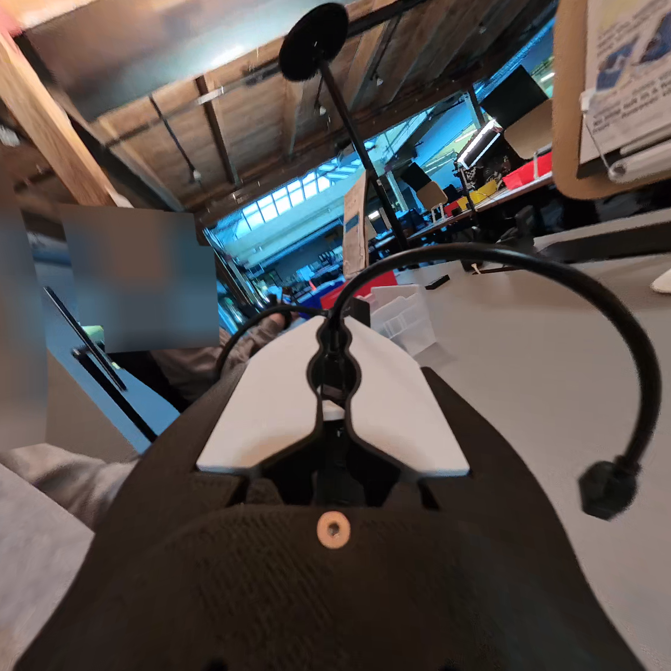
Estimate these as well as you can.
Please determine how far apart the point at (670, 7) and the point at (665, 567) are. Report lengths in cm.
39

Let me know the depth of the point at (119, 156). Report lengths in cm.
327

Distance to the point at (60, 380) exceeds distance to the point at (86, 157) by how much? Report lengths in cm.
172

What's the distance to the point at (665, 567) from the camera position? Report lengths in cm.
13

